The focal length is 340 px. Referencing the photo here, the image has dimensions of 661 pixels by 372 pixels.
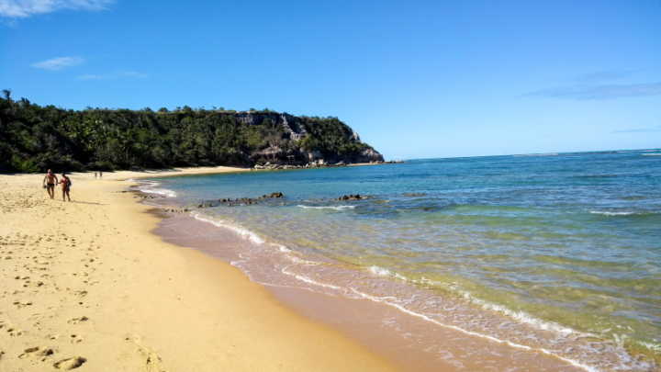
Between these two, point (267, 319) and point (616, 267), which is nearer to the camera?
point (267, 319)

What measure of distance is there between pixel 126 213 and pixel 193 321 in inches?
608

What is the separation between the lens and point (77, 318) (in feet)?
16.2

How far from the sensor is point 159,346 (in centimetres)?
436

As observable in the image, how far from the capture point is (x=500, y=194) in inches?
951

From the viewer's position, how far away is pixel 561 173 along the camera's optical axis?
143ft

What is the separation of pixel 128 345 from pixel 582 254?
9.74 meters

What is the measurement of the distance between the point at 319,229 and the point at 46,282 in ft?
28.2

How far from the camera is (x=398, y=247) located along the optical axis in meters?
10.1

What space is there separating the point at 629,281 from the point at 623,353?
3.06m

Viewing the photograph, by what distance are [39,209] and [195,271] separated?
43.0ft

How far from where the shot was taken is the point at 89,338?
4352mm

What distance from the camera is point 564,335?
4812 millimetres

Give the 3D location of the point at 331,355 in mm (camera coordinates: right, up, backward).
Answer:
(18, -2201, -4449)

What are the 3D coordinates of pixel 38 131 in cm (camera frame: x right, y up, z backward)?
(-5447, 1009, -6397)

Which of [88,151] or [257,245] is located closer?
[257,245]

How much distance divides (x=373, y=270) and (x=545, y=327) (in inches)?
145

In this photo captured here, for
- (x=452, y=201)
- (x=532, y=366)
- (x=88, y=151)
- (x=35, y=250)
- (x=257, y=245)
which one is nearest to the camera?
(x=532, y=366)

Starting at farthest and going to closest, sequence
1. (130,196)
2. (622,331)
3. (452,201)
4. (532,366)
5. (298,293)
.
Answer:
(130,196), (452,201), (298,293), (622,331), (532,366)

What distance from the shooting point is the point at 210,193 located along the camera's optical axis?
33.2m

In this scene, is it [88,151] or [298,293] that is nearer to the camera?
[298,293]

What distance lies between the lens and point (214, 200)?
1027 inches

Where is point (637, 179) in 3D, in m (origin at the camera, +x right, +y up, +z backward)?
(26.48, 0.55, -29.61)
